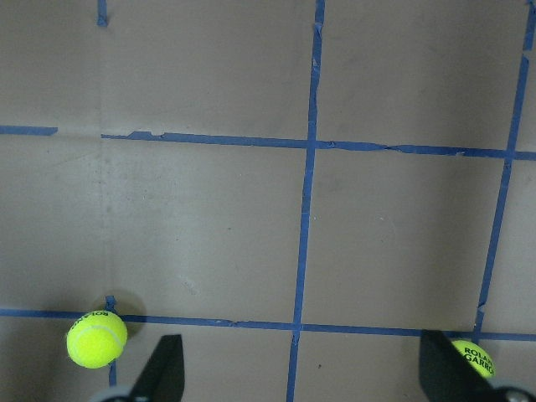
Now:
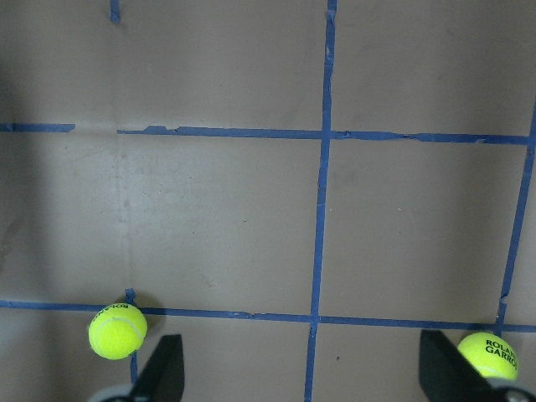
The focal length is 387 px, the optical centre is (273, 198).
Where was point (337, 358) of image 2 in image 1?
[319, 365]
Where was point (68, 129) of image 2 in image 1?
[50, 132]
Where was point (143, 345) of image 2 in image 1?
[123, 353]
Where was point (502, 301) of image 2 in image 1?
[480, 309]
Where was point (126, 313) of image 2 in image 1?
[106, 321]
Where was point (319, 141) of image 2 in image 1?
[304, 150]
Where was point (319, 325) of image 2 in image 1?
[301, 333]
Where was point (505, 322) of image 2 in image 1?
[482, 330]
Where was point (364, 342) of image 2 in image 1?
[346, 350]
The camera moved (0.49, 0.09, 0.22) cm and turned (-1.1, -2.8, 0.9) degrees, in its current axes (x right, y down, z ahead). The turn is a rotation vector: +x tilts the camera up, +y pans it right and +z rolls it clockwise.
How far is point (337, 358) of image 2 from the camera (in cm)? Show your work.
In image 1: (319, 365)
Lens distortion: small
Without the rotation = (319, 365) rotated by (1.1, 2.8, -0.9) degrees = (340, 357)
Parallax in x = 340 - 337 = 3 px, too small to triangulate
Estimated depth ≈ 52.1 cm
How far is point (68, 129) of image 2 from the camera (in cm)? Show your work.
In image 1: (50, 132)
Lens distortion: small
Without the rotation = (50, 132) rotated by (1.1, 2.8, -0.9) degrees = (73, 129)
Parallax in x = 73 - 68 = 5 px, too small to triangulate
Estimated depth ≈ 46.8 cm
